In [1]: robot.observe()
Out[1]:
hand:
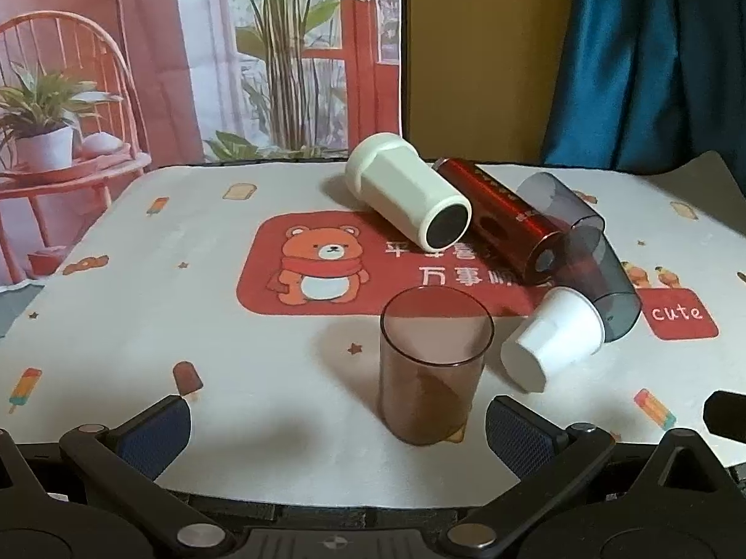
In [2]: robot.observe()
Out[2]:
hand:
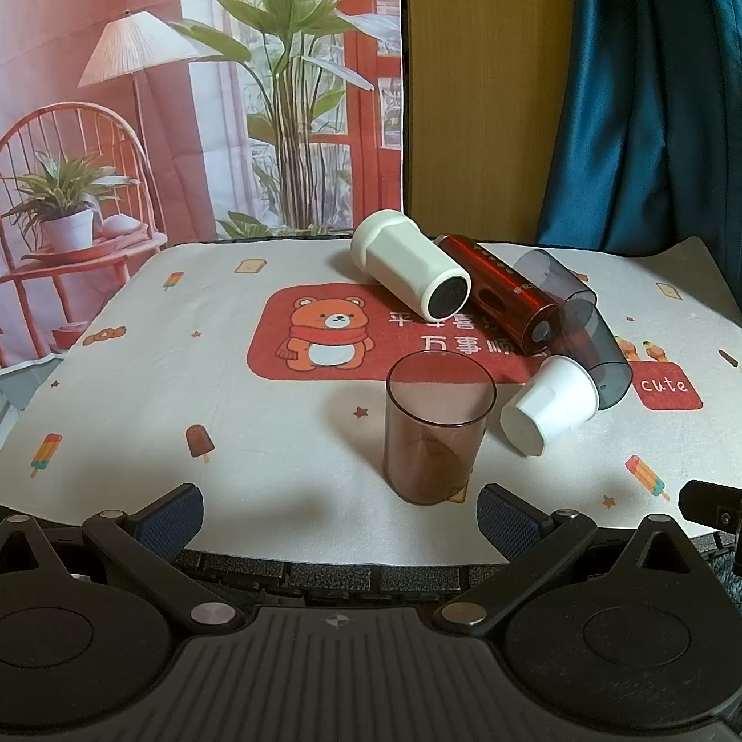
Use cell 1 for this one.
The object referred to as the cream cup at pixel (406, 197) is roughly 15.3 centimeters long.
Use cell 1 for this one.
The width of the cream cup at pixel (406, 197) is 7.4 centimeters.
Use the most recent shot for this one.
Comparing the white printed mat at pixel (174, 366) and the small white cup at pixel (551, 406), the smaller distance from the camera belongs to the small white cup.
